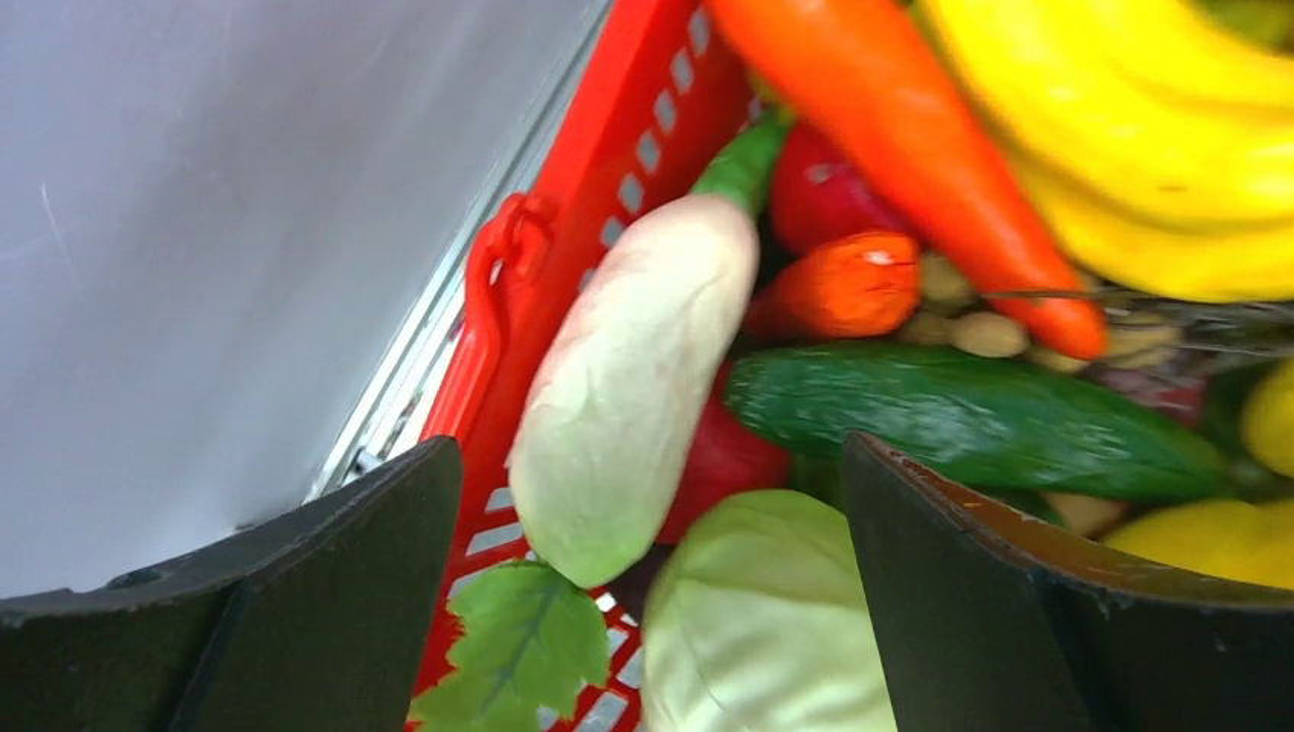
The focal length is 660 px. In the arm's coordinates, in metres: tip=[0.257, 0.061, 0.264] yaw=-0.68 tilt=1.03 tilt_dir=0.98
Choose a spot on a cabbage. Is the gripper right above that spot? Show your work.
Cabbage: at (756, 624)
Spot straight below the gripper: (667, 451)
Gap right in the image ≈ 0.023 m
Gap up in the image ≈ -0.042 m
Image right, in the arm's axes = (cos(yaw), sin(yaw)) = (cos(-0.68), sin(-0.68)) = (0.778, -0.629)
Image up, in the arm's axes = (-sin(yaw), cos(yaw)) = (0.629, 0.778)
Move = gap right × image right + gap up × image up = 0.023 × (0.778, -0.629) + (-0.042) × (0.629, 0.778) = (-0.009, -0.047) m
New position = tip + move = (0.257, 0.061) + (-0.009, -0.047) = (0.248, 0.014) m
Distance to move = √((-0.009)² + (-0.047)²) = 0.048 m
Lined up (within 0.02 m)? 0.048 ≥ 0.02, so no
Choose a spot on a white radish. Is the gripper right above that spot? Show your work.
White radish: at (634, 382)
Spot straight below the gripper: (667, 451)
Gap right in the image ≈ -0.009 m
Gap up in the image ≈ 0.019 m
Image right, in the arm's axes = (cos(yaw), sin(yaw)) = (cos(-0.68), sin(-0.68)) = (0.778, -0.629)
Image up, in the arm's axes = (-sin(yaw), cos(yaw)) = (0.629, 0.778)
Move = gap right × image right + gap up × image up = -0.009 × (0.778, -0.629) + 0.019 × (0.629, 0.778) = (0.005, 0.020) m
New position = tip + move = (0.257, 0.061) + (0.005, 0.020) = (0.262, 0.081) m
Distance to move = √(0.005² + 0.020²) = 0.021 m
Lined up (within 0.02 m)? 0.021 ≥ 0.02, so no
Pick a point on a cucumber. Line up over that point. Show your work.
Cucumber: at (963, 421)
Spot straight below the gripper: (667, 451)
Gap right in the image ≈ 0.089 m
Gap up in the image ≈ 0.009 m
Image right, in the arm's axes = (cos(yaw), sin(yaw)) = (cos(-0.68), sin(-0.68)) = (0.778, -0.629)
Image up, in the arm's axes = (-sin(yaw), cos(yaw)) = (0.629, 0.778)
Move = gap right × image right + gap up × image up = 0.089 × (0.778, -0.629) + 0.009 × (0.629, 0.778) = (0.075, -0.049) m
New position = tip + move = (0.257, 0.061) + (0.075, -0.049) = (0.332, 0.012) m
Distance to move = √(0.075² + (-0.049)²) = 0.090 m
Lined up before the move (within 0.02 m)? 0.090 ≥ 0.02, so no
